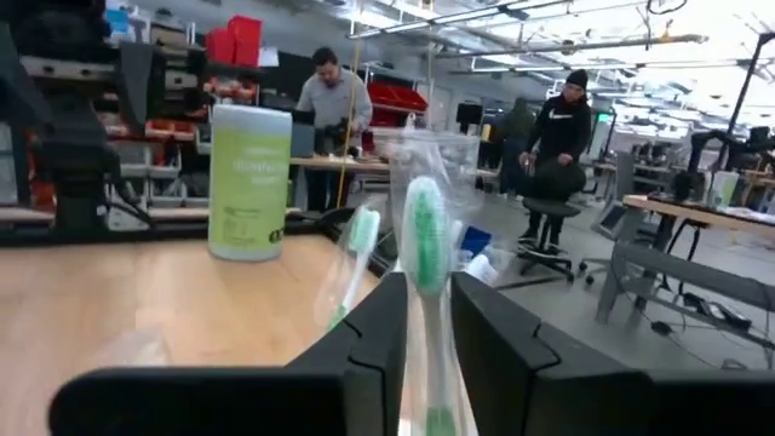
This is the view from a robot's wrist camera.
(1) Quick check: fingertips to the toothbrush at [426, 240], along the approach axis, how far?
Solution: Approx. 1.3 cm.
